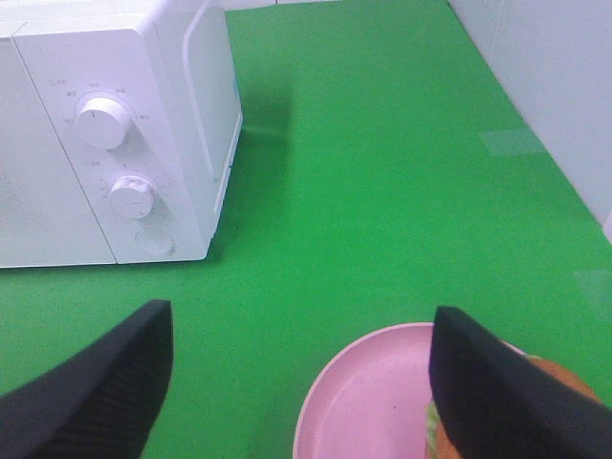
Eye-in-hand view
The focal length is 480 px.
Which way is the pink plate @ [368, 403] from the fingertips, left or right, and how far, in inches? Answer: Right 2.0 inches
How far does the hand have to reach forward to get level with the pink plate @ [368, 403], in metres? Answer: 0.189 metres
